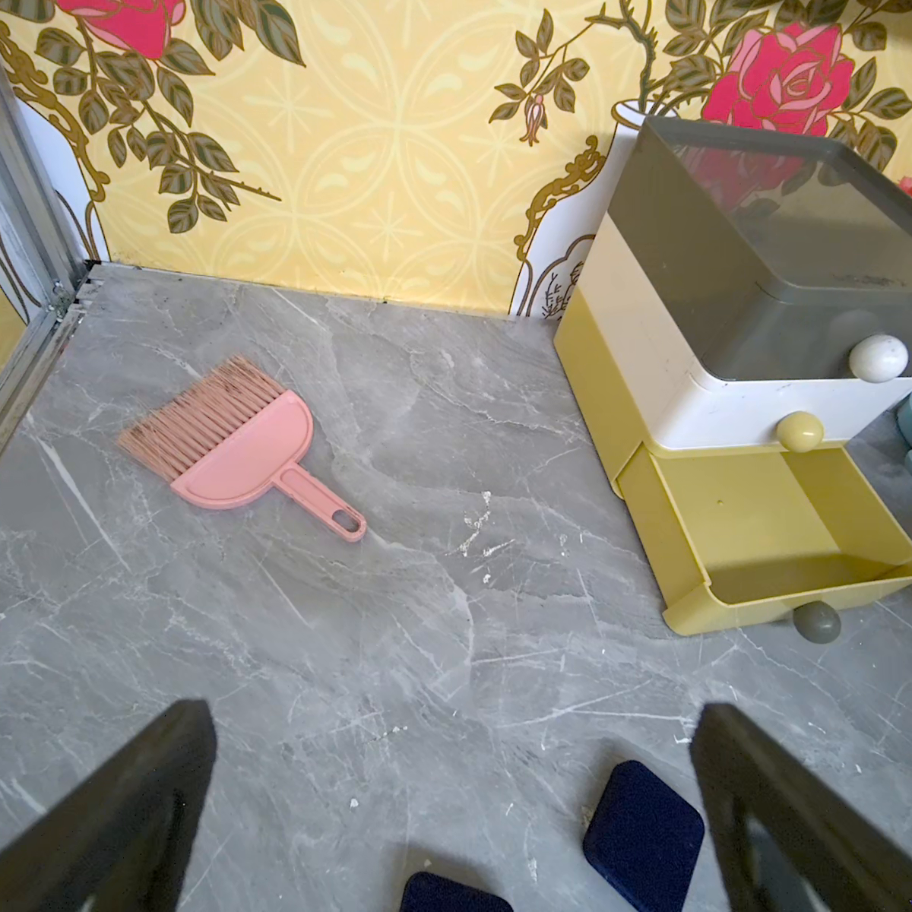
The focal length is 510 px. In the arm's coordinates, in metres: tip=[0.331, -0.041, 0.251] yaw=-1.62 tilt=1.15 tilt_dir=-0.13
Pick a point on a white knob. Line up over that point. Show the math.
White knob: pixel (878, 356)
Where the gripper would land: (369, 827)
Error right in the image ≈ 0.275 m
Error up in the image ≈ 0.208 m
Image right, in the arm's axes = (cos(yaw), sin(yaw)) = (cos(-1.62), sin(-1.62)) = (-0.049, -0.999)
Image up, in the arm's axes = (-sin(yaw), cos(yaw)) = (0.999, -0.049)
Move = error right × image right + error up × image up = 0.275 × (-0.049, -0.999) + 0.208 × (0.999, -0.049) = (0.194, -0.285) m
Target = tip + move = (0.331, -0.041) + (0.194, -0.285) = (0.525, -0.326) m
Distance to move = √(0.194² + (-0.285)²) = 0.345 m
Lined up to begin with (within 0.02 m)? 0.345 ≥ 0.02, so no
